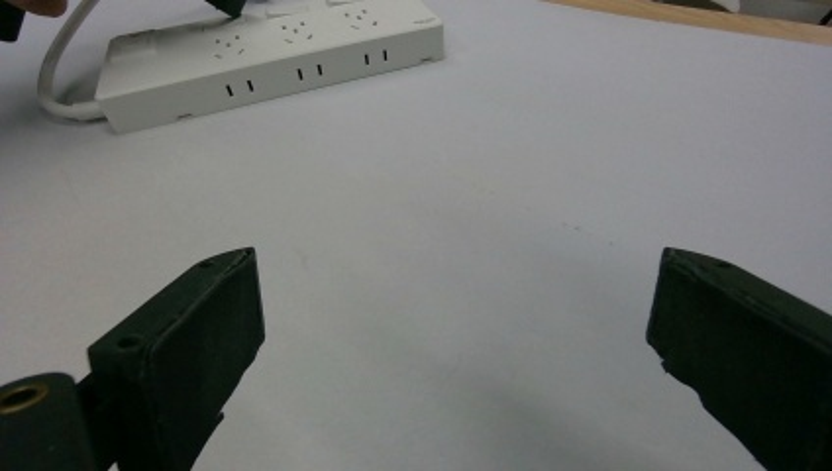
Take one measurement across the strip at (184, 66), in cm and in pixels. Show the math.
True size ≈ 24.3 cm
Edges: (40, 66), (407, 66)
Size in the image = 407 − 40 = 367 px
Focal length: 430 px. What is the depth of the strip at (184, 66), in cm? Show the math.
Distance = focal length × true size / size in the image = 430 × 24.3 / 367 = 28.5 cm
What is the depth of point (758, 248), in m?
0.172
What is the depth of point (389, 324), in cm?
15.8
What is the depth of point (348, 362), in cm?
14.9
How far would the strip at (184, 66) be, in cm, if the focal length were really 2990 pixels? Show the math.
Distance = focal length × true size / size in the image = 2990 × 24.3 / 367 = 198.0 cm
